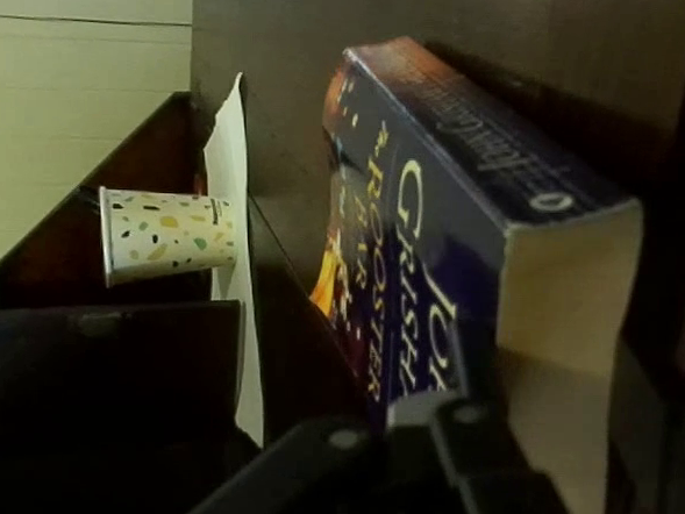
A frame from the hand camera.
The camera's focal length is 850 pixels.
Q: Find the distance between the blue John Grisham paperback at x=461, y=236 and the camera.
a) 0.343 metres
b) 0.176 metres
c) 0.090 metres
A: b
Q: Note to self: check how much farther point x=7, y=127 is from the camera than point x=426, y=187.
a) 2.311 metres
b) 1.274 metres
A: b
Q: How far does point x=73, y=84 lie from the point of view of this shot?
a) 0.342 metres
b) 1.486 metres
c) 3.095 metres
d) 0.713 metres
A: b
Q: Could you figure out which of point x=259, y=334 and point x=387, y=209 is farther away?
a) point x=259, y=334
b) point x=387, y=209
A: a
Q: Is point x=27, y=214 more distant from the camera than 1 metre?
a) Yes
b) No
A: a
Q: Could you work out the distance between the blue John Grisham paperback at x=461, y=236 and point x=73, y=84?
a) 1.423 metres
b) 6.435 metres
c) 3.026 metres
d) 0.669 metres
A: a
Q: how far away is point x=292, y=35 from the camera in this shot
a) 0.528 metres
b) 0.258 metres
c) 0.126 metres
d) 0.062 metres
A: a
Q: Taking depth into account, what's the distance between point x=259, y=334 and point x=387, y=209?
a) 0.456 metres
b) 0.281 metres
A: a
